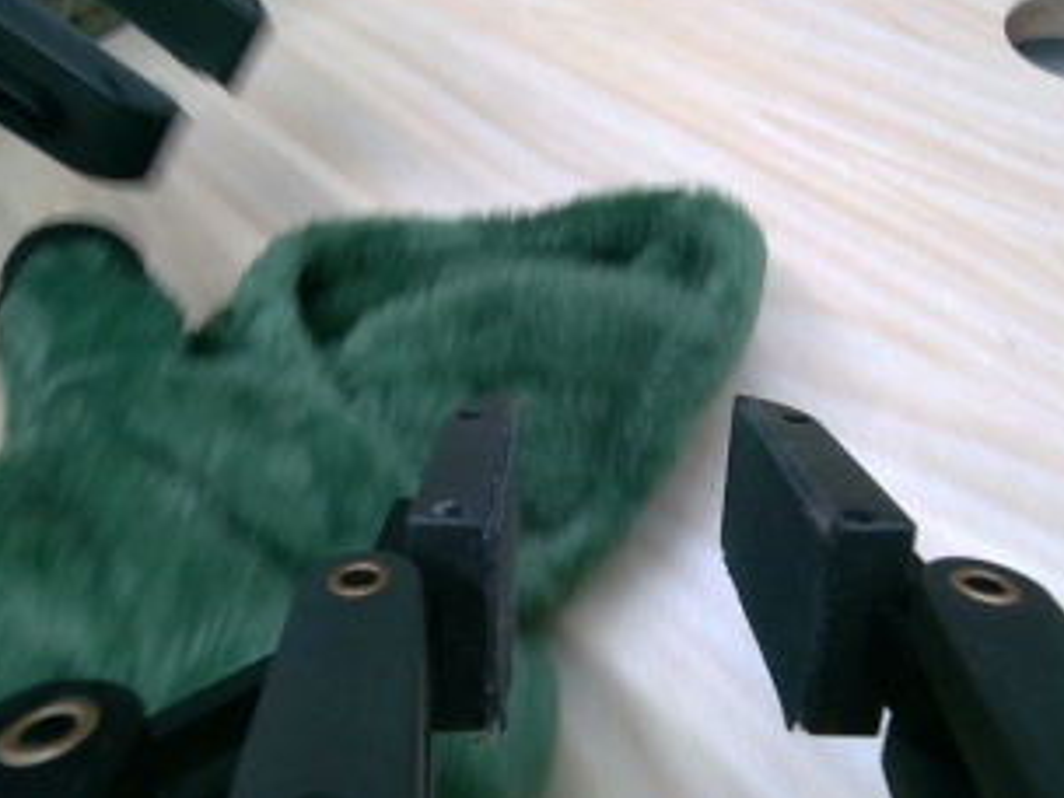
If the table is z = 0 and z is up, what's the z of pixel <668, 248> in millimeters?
28 millimetres
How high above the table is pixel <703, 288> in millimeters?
32 millimetres
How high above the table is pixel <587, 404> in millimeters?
21 millimetres
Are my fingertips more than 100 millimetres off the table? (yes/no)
no
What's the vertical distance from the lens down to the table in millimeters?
169 millimetres
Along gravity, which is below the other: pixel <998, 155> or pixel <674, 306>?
pixel <998, 155>
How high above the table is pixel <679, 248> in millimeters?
29 millimetres
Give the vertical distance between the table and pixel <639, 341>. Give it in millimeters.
30 millimetres
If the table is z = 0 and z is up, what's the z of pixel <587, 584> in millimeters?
0 millimetres
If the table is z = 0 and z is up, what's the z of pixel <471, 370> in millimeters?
24 millimetres
